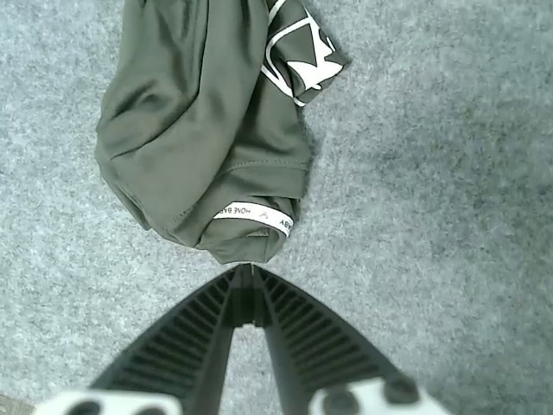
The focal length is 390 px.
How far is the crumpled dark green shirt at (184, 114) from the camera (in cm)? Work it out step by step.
Real size ≈ 12.2 cm
Opposite edges: (105, 96), (309, 143)
Size in pixels = √((309 − 105)² + (143 − 96)²) = 209 px
Distance = focal length × real size ÷ size in pixels = 390 × 12.2 ÷ 209 = 22.8 cm
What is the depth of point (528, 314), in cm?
23.7
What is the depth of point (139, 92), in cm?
21.8
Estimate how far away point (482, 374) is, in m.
0.24
